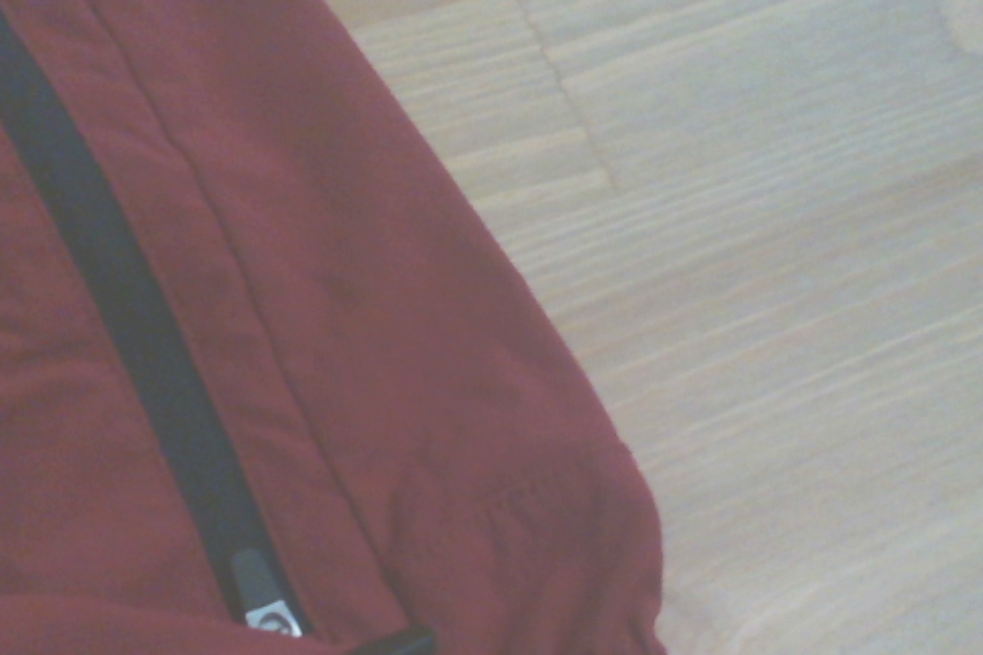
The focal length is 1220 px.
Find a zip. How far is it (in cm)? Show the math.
Location: (196, 446)
Edge pixels: (91, 290), (147, 262)
Size in the image = √((147 − 91)² + (290 − 262)²) = 63 px
Physical size ≈ 1.0 cm
Depth = focal length × physical size / size in the image = 1220 × 1.0 / 63 = 19.4 cm
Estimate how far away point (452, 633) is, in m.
0.199
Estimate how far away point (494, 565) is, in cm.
20.4
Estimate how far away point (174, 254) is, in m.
0.212
